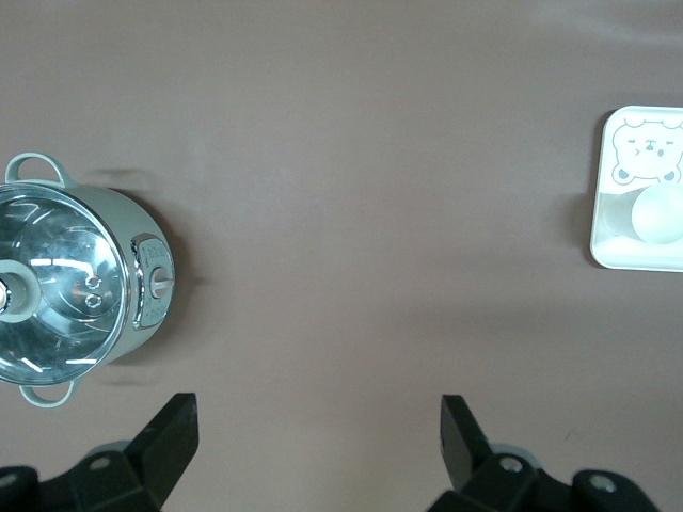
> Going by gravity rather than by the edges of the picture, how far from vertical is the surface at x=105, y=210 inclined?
7°
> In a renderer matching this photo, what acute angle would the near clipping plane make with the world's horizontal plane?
6°
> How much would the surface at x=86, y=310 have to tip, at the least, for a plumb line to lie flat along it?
77°
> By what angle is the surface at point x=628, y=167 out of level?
2°
